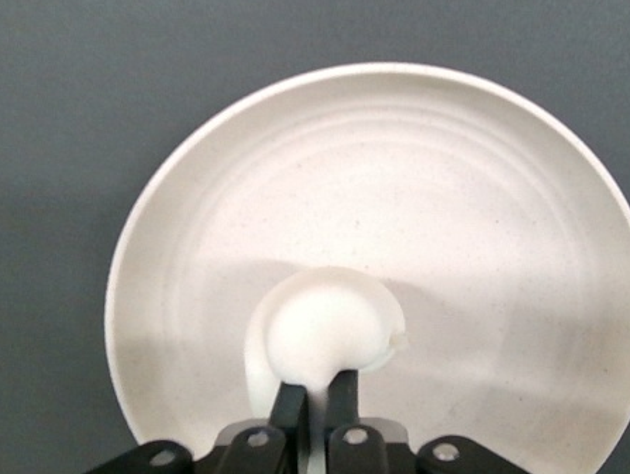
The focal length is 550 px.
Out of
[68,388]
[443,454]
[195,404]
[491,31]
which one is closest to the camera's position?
[443,454]

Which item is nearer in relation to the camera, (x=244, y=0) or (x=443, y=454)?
(x=443, y=454)

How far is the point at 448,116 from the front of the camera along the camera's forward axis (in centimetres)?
19.0

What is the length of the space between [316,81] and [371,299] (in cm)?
7.4

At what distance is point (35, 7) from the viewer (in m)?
0.20

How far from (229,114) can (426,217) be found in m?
0.08

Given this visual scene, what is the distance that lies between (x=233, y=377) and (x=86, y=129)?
0.372ft

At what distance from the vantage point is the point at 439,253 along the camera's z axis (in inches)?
8.43

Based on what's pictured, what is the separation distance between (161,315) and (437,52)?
14.3cm

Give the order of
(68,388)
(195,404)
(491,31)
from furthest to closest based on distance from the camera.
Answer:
1. (68,388)
2. (195,404)
3. (491,31)

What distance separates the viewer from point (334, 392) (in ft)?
0.48

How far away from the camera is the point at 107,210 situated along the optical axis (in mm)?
223

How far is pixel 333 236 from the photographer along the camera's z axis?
8.43 inches

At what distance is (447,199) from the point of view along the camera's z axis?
208 millimetres

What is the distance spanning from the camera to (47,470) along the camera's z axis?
0.26 meters

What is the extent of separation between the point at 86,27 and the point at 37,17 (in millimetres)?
18

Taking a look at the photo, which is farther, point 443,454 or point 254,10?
point 254,10

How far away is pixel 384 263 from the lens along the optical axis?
216mm

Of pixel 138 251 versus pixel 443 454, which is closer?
pixel 443 454

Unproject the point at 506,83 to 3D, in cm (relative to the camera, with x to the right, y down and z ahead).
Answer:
(7.2, -5.8, 19.9)

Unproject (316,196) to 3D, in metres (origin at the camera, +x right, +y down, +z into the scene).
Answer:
(0.001, -0.016, 0.210)

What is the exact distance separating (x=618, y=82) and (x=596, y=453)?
142 mm

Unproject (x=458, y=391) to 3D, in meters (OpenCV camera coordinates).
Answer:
(0.061, 0.065, 0.229)
